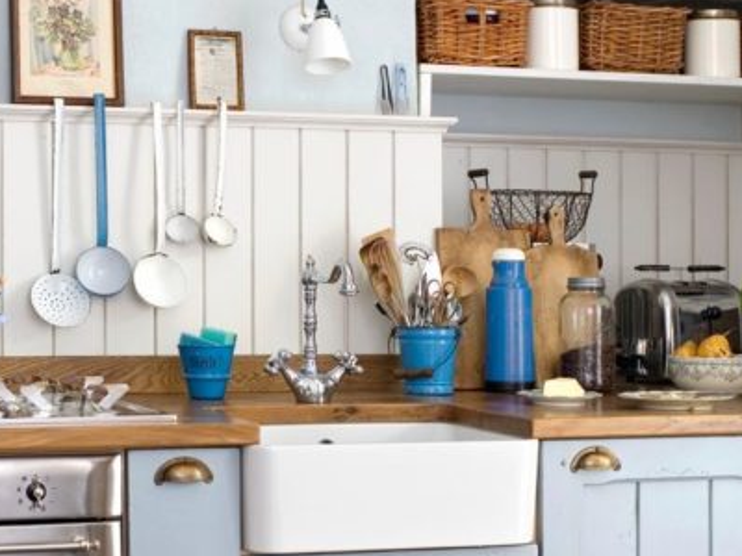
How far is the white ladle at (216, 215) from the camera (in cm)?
341.4
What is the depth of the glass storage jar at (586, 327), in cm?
354.7
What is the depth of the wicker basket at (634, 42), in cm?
370.7
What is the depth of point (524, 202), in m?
3.758
